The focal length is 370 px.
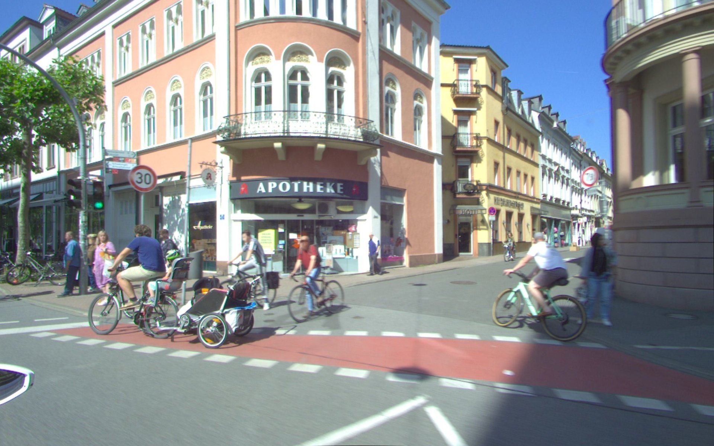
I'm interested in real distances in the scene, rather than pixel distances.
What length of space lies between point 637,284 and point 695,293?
1078mm

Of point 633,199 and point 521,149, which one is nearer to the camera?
point 633,199

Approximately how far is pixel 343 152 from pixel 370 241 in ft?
11.9

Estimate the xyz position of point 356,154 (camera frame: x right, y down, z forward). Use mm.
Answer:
(-24, -3012, 15064)

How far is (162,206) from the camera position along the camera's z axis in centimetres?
1752

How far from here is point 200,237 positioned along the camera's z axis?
1670cm

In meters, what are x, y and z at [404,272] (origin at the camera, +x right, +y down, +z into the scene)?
(2.03, 1.76, 15.71)

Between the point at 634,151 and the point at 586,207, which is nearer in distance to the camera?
the point at 634,151

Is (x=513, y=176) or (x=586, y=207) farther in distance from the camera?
(x=586, y=207)

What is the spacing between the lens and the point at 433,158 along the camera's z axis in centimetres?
1970

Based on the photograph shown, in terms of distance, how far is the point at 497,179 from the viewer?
1066 inches

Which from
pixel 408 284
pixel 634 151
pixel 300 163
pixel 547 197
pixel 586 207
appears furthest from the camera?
pixel 586 207

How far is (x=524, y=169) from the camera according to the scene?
31.2 meters

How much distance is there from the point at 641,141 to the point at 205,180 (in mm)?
14213

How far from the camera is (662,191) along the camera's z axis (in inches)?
309

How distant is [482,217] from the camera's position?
2499cm

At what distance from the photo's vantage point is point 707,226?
7262 mm

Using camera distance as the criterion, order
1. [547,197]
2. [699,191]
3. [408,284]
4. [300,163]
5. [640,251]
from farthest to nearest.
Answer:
[547,197]
[300,163]
[408,284]
[640,251]
[699,191]

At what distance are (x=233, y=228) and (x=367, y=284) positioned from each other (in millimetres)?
6088

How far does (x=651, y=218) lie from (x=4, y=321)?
13.3 m

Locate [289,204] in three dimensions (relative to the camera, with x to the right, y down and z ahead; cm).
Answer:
(-328, -117, 1763)

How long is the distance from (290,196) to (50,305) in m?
7.92

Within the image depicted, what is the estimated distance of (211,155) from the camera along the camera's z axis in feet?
50.7
